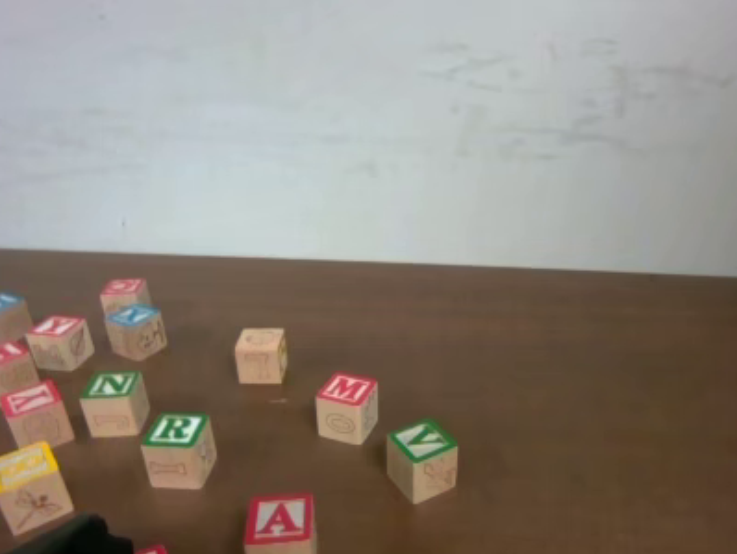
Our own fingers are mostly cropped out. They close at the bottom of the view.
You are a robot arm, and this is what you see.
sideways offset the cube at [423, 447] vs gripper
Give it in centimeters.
0.7cm right.
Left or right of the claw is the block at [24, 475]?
Left.
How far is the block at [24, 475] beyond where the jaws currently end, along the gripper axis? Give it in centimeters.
~17.6cm.
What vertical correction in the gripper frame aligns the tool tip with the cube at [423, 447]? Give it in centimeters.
12.3cm down.
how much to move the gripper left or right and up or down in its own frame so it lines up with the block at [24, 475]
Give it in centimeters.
19.9cm left; 12.4cm down.
